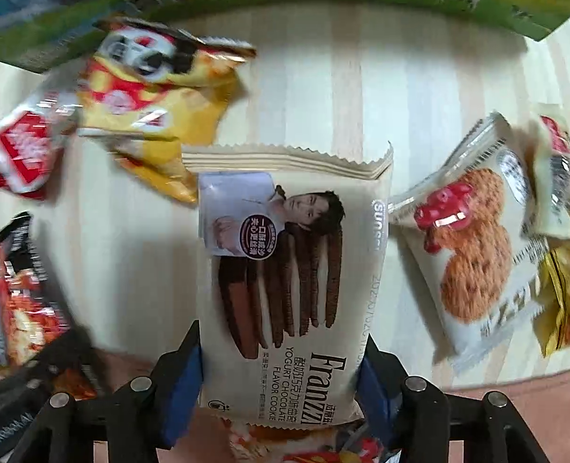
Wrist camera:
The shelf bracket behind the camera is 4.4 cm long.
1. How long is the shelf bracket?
4.4 cm
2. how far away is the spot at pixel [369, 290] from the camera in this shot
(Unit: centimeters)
It's about 8.1 cm away.
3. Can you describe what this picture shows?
A black gripper is around a cream-coloured Franzzi snack packet, with other colourful wrapped snacks scattered on a pale surface around it.
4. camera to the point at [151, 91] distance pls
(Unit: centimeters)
Close to 10.6 cm.
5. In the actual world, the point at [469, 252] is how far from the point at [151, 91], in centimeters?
Best guess: 15.1 cm.
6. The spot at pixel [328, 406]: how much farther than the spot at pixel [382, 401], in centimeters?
About 2.0 cm further away.
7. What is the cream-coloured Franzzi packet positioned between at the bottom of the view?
It is between the two black gripper fingers.
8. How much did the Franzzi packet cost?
The photo can't tell that.
